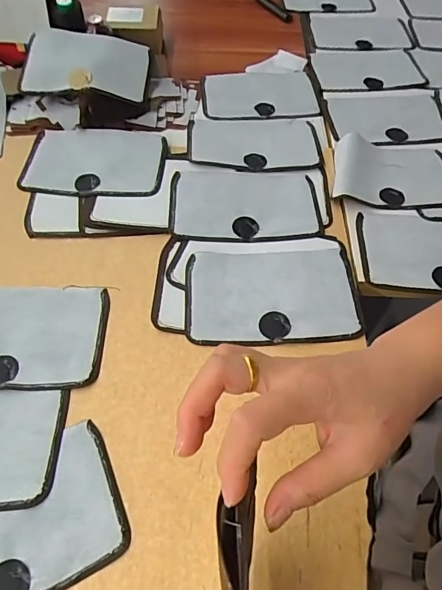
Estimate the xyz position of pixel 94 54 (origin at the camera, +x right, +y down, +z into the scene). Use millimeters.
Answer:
(-207, -393, 700)

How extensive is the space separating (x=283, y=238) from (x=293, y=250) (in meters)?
0.025

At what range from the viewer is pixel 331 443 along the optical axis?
213 millimetres

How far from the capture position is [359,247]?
602mm

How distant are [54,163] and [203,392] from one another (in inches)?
22.75

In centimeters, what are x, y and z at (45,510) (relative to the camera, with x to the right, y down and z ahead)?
(-17.2, 21.1, 41.8)

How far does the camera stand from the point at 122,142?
2.286ft

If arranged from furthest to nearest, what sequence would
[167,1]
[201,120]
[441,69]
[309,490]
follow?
[167,1]
[441,69]
[201,120]
[309,490]

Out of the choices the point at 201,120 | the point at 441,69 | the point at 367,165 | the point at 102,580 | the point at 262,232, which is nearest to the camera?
the point at 102,580

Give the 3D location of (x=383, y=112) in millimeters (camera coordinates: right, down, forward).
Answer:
(290, -324, 762)

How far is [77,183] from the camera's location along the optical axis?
653 millimetres

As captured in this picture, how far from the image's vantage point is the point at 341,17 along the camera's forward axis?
943mm

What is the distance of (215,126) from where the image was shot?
0.754 metres

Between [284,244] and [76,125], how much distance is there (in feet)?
1.309

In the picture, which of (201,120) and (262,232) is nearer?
(262,232)

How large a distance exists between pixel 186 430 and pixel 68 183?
1.791ft

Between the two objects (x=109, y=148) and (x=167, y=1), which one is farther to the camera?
(x=167, y=1)

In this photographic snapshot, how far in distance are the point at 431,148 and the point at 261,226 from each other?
342mm

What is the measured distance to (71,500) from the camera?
425mm

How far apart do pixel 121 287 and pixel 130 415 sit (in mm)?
174

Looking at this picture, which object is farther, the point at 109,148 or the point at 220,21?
the point at 220,21

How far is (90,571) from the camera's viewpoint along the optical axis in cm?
39.4

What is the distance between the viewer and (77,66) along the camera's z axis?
692 mm
